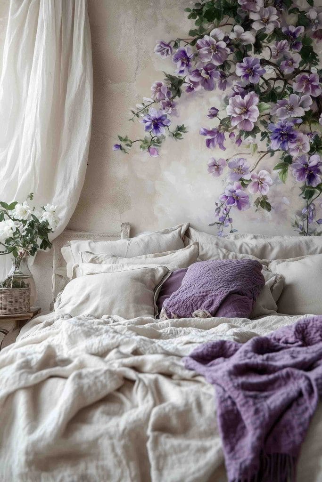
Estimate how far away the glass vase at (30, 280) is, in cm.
271.7
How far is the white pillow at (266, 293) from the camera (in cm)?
229.9
